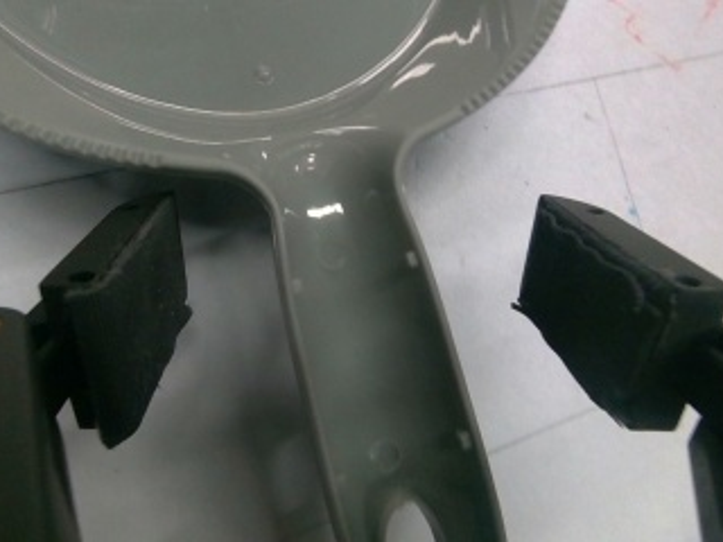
* **the surface at (568, 116) farther than the surface at (236, 229) by (millimeters):** 32
* **3D distance between the surface at (538, 82) and the surface at (568, 116) (millimeters):** 13
* **camera depth of the surface at (538, 82) (millimeters):** 149
* **deeper of the surface at (317, 35) and the surface at (626, 100):** surface at (626, 100)
* **the surface at (495, 254) depth (millimeters):** 138
* **range the surface at (317, 35) to the surface at (495, 254) (millimeters):** 76
* **range to the surface at (276, 111) (millimeters):** 114
